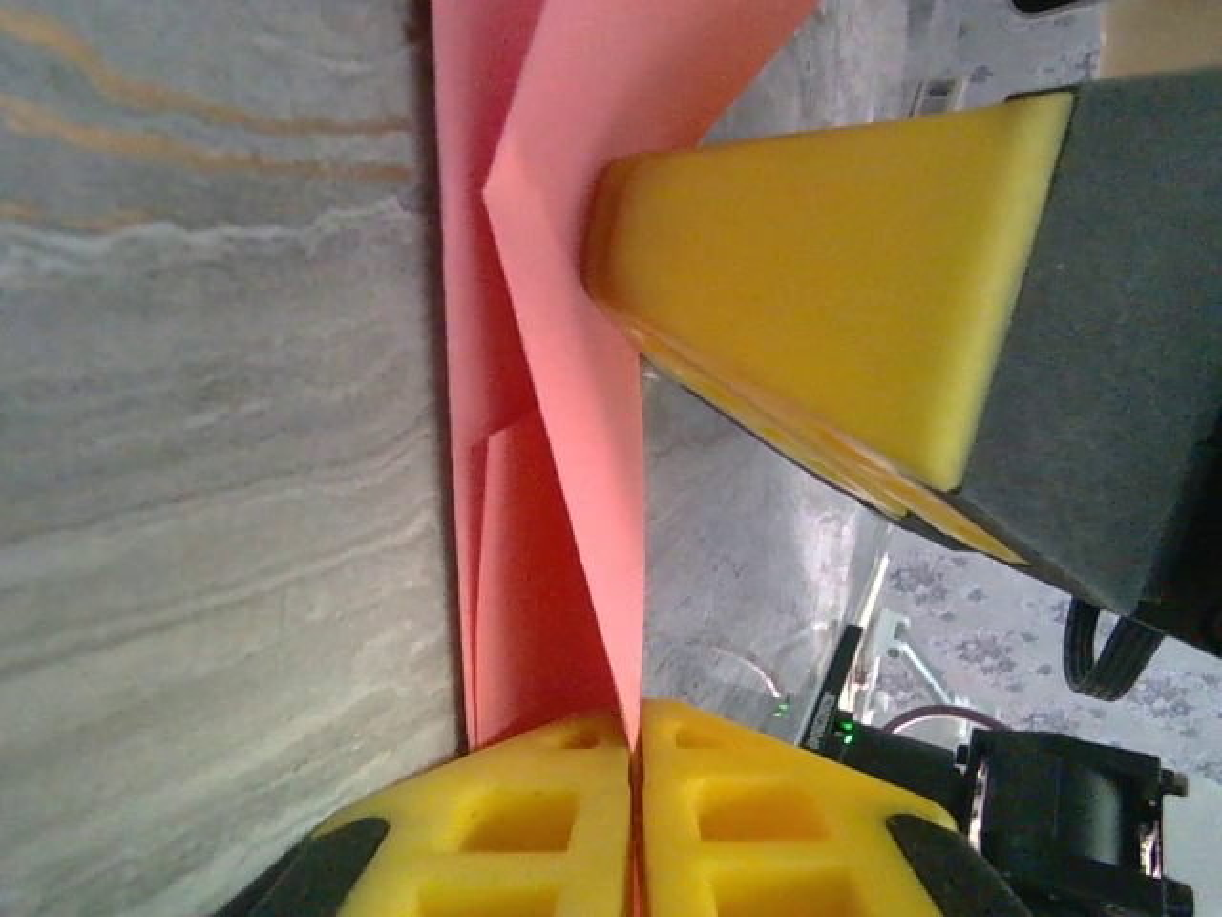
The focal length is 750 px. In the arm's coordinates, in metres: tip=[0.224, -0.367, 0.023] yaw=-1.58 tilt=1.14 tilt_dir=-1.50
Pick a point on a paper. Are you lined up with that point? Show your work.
Paper: at (621, 77)
Going straight down, the gripper lands at: (543, 713)
Offset right in the image ≈ 0.012 m
Offset up in the image ≈ 0.075 m
Image right, in the arm's axes = (cos(yaw), sin(yaw)) = (cos(-1.58), sin(-1.58)) = (-0.009, -1.000)
Image up, in the arm's axes = (-sin(yaw), cos(yaw)) = (1.000, -0.009)
Move = offset right · image right + offset up · image up = 0.012 · (-0.009, -1.000) + 0.075 · (1.000, -0.009) = (0.075, -0.013) m
Goal = tip + move = (0.224, -0.367) + (0.075, -0.013) = (0.299, -0.380) m
Length of the move = √(0.075² + (-0.013)²) = 0.076 m
Lined up (within 0.02 m)? 0.076 ≥ 0.02, so no
